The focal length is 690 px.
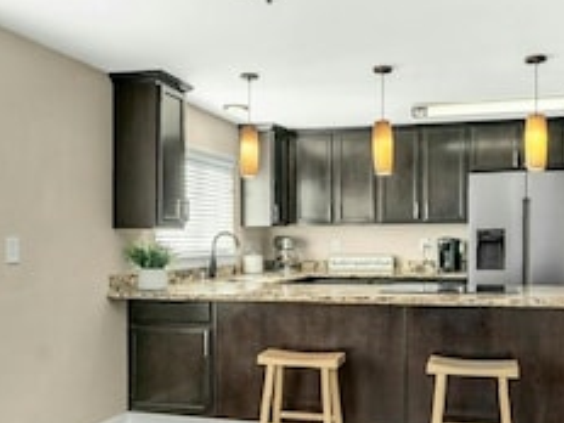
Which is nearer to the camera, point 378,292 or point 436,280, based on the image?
point 378,292

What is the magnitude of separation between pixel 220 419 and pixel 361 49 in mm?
2361

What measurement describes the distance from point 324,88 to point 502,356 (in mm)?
2208

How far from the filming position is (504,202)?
17.8ft

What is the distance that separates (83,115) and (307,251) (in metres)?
3.33

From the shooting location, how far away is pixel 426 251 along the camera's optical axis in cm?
655

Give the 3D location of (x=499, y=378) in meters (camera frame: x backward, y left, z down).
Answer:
(-3.32, -1.08, 0.82)

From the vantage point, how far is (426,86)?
4760 mm

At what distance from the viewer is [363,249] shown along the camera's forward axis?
6.77 metres

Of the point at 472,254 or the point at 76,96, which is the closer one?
the point at 76,96

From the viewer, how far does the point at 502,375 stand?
3.29 meters

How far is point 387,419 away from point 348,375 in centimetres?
33

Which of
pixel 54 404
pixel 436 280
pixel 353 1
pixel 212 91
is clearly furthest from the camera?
pixel 436 280

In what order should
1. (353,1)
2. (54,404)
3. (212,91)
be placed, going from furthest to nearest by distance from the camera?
(212,91), (54,404), (353,1)

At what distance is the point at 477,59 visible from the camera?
3981 mm

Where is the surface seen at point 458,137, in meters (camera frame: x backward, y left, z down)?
(-6.12, -1.59, -0.66)

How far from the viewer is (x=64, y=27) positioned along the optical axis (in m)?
3.41

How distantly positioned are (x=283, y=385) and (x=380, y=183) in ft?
9.38

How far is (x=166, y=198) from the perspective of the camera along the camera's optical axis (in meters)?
4.42

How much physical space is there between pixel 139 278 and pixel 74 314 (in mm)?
593

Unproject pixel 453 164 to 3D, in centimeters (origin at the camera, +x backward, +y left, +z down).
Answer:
(-613, -155, -42)

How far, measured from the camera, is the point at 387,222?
6404 millimetres

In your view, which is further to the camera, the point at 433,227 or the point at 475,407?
the point at 433,227
